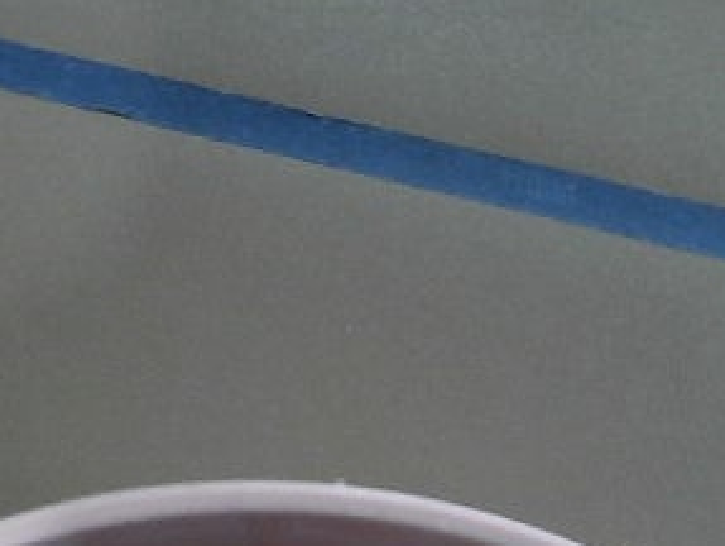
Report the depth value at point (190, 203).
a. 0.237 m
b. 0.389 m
a
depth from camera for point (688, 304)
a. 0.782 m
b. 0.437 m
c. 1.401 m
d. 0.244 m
d
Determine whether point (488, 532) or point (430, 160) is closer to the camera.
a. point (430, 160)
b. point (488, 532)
b
